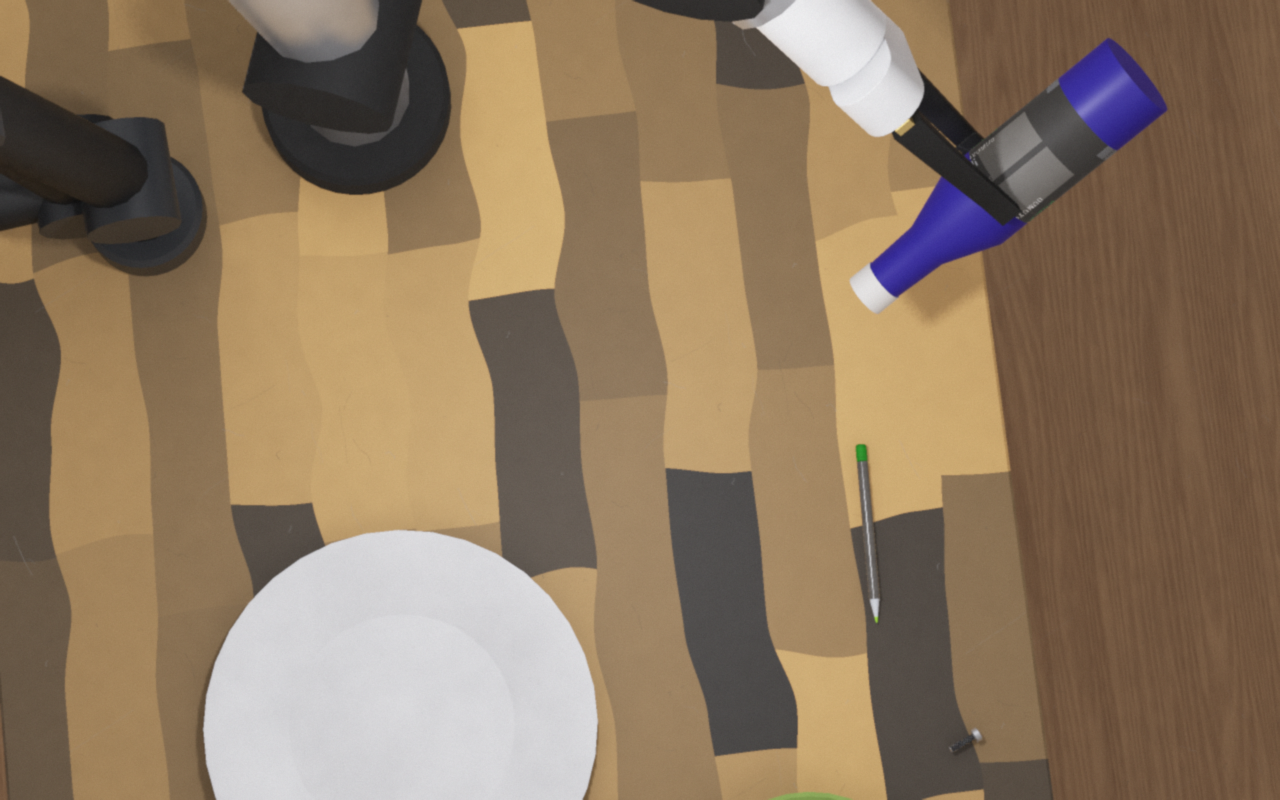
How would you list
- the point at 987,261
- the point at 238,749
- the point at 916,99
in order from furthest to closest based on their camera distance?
the point at 987,261 > the point at 238,749 > the point at 916,99

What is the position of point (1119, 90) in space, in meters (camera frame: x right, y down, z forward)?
(0.303, -0.195, 2.231)

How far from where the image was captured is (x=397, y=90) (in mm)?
2261

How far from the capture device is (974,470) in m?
2.412

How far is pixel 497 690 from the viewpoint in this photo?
2.380m

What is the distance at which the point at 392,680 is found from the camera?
238.1 cm

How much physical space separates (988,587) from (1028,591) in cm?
77.3

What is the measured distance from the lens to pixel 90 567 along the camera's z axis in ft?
7.869

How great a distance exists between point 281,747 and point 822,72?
1.933 ft

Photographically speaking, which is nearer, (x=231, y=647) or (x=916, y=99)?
(x=916, y=99)

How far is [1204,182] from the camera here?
10.593 ft

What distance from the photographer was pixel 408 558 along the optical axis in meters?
2.386

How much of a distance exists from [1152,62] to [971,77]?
167 mm

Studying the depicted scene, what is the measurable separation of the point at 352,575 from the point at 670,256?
31.0cm

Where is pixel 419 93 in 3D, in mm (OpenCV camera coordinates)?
(-151, -210, 2423)

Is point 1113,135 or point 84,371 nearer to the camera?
point 1113,135

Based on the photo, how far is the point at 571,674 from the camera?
237.1cm
